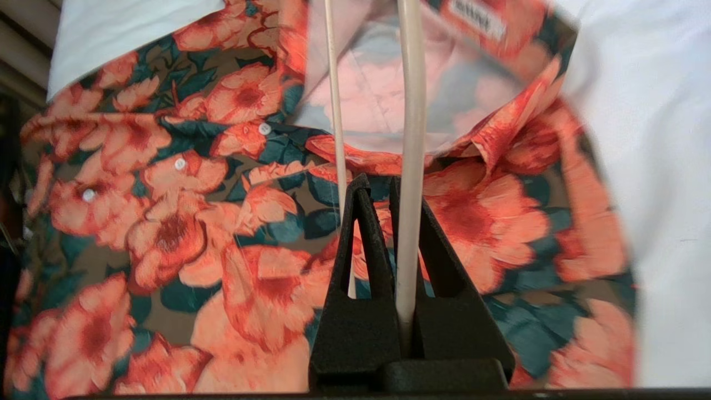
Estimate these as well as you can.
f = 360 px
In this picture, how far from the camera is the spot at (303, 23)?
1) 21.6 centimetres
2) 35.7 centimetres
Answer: 2
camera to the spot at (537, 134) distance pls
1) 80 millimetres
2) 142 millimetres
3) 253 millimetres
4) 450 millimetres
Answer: 3
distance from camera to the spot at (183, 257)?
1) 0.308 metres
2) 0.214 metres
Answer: 1
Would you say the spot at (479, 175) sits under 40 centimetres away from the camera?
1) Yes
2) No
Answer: 1
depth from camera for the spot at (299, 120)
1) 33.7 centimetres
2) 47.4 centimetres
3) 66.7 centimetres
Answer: 1
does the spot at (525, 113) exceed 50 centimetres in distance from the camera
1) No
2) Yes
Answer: 1
